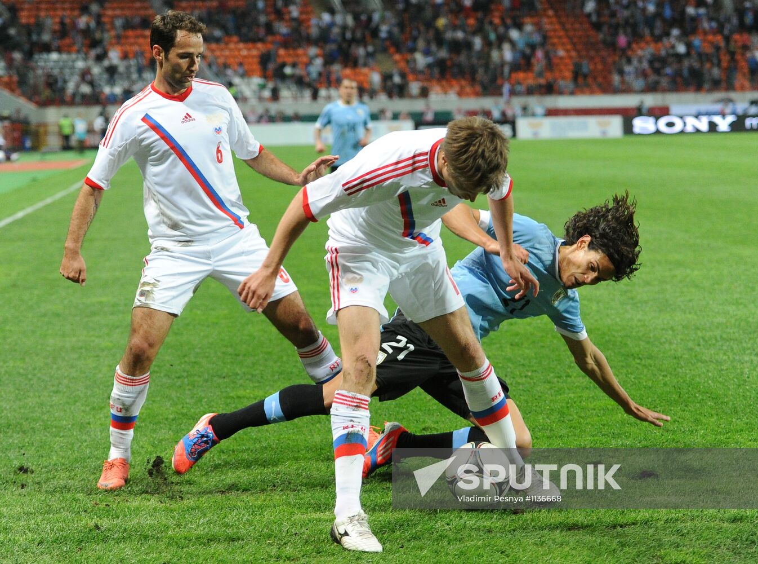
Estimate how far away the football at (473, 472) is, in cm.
775.8
